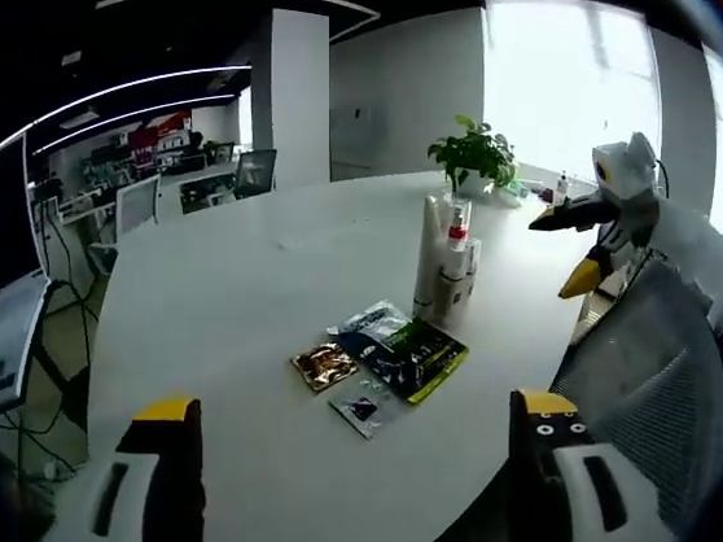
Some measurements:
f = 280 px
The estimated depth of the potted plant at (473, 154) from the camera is 0.985 m.
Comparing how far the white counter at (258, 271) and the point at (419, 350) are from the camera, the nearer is the point at (419, 350).
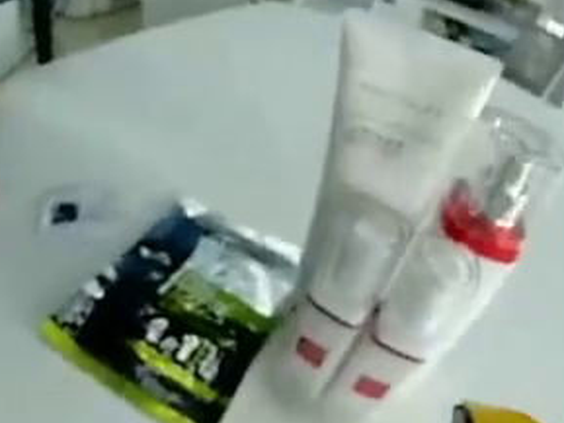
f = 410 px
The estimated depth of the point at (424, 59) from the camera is 0.137 m.
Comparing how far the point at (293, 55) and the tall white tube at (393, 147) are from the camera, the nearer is the tall white tube at (393, 147).
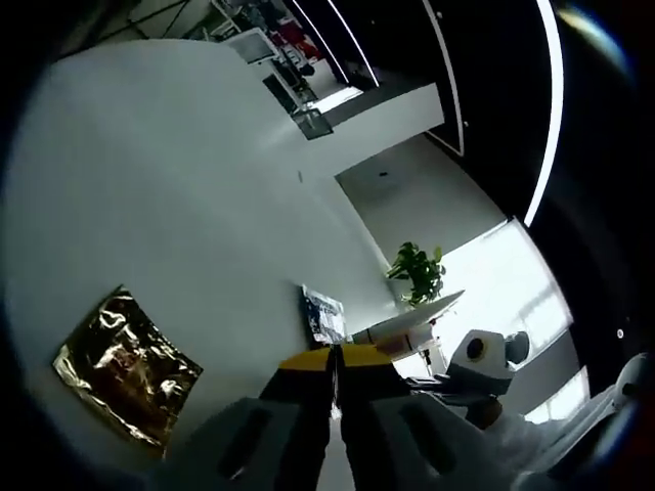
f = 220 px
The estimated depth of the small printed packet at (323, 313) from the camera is 0.265 m.
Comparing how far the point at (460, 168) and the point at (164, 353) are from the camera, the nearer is the point at (164, 353).
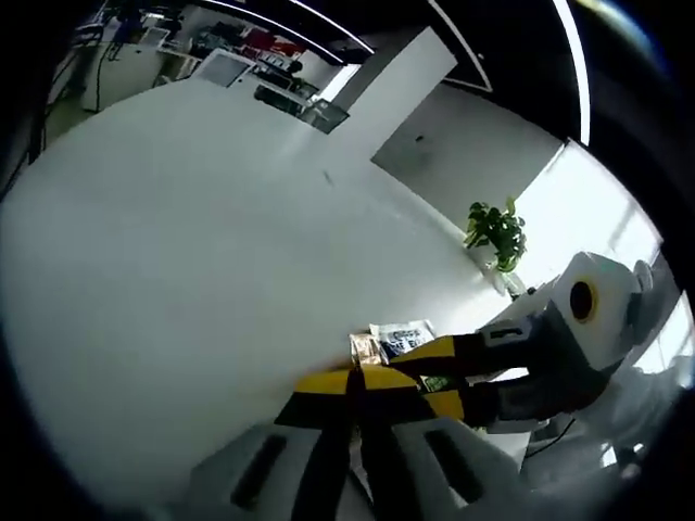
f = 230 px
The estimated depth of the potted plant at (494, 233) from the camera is 0.894 m.
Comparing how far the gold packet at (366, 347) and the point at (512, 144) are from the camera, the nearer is the gold packet at (366, 347).
